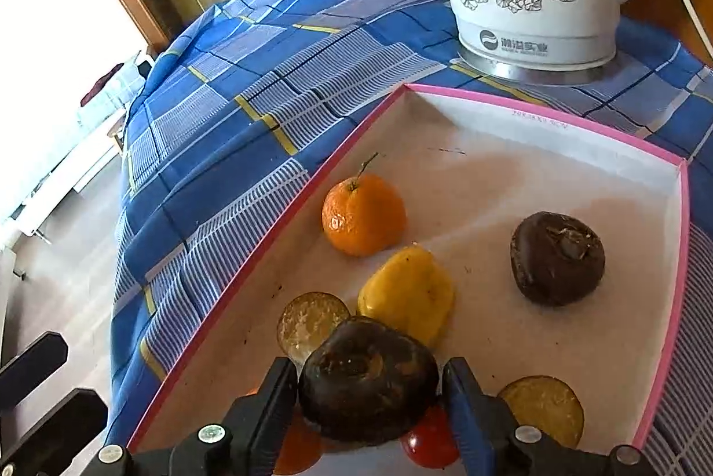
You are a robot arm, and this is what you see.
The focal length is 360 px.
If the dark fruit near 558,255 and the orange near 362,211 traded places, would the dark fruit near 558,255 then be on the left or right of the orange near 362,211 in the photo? left
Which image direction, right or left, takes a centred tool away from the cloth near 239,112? right
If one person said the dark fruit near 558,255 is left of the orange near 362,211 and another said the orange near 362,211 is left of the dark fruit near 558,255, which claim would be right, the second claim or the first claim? the second claim
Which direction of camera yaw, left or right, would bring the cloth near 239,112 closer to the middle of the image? left
